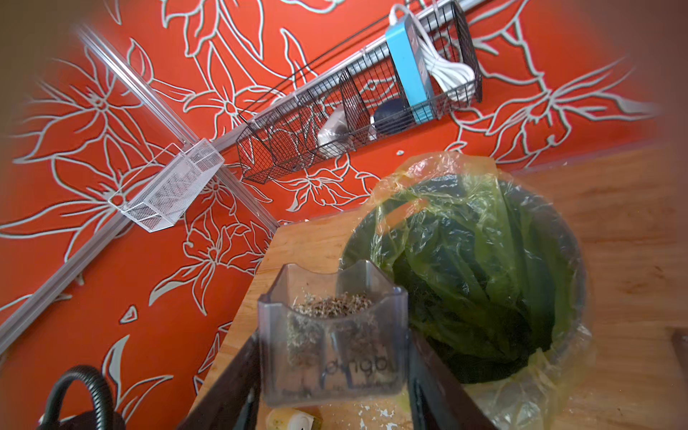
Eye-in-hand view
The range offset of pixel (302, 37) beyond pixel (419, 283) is 12.5 cm.
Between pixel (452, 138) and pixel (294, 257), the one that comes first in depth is pixel (452, 138).
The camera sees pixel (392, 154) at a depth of 69.3 cm.
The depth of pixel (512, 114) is 54.4 cm.
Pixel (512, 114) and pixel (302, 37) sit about 49.3 cm from each other.
